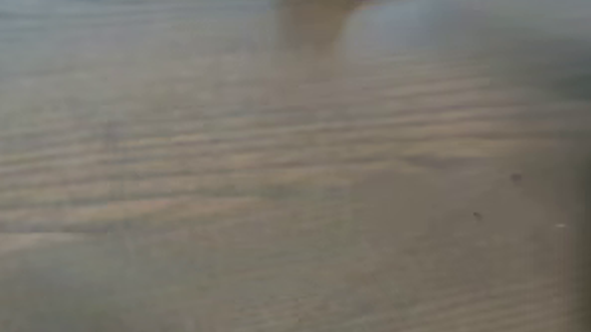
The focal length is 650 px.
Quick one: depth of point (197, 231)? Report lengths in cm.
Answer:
29.5
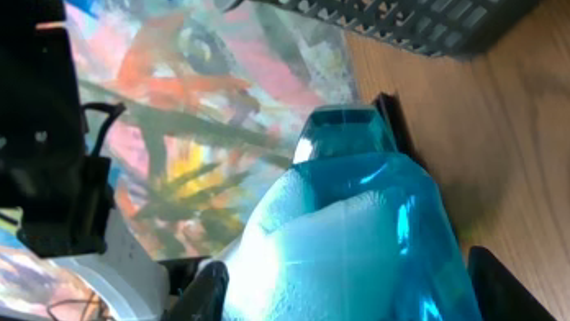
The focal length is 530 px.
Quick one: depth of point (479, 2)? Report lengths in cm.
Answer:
49.5
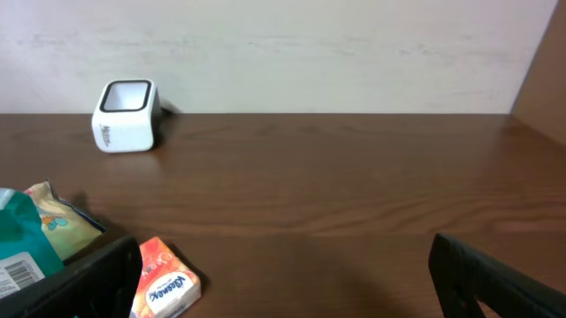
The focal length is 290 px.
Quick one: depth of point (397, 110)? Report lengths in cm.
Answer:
61.6
